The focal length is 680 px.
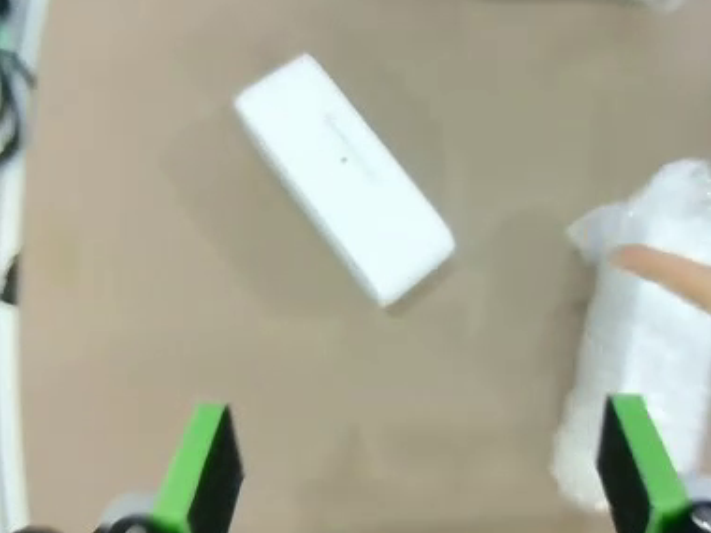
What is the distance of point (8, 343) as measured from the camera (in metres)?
0.54

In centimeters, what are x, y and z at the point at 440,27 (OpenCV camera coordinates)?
(5.4, -15.5, 42.1)

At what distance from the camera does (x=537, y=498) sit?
0.38m

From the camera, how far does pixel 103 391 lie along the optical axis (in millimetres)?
401

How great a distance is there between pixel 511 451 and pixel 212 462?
29.3 centimetres

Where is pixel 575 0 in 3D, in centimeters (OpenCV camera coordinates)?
(14.7, -17.9, 41.9)

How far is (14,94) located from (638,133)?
0.53 m

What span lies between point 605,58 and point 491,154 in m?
0.10

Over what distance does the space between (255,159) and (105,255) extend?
0.370 ft

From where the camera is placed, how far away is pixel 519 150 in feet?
1.33

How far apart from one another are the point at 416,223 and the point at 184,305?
0.519 ft

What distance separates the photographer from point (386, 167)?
1.104 ft

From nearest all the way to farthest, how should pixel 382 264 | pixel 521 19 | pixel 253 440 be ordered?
pixel 382 264, pixel 253 440, pixel 521 19

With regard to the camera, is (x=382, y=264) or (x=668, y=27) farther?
(x=668, y=27)

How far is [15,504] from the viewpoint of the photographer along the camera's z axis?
524 mm

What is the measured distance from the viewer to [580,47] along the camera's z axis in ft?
1.36

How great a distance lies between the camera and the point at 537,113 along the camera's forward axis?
0.41 metres

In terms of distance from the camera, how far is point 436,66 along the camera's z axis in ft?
1.37

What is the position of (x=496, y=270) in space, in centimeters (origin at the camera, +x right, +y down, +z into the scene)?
(8.3, 0.3, 39.7)

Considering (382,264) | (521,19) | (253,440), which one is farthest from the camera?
(521,19)

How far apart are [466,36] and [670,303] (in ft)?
0.71

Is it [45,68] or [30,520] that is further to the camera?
[45,68]

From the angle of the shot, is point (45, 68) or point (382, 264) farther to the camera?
point (45, 68)
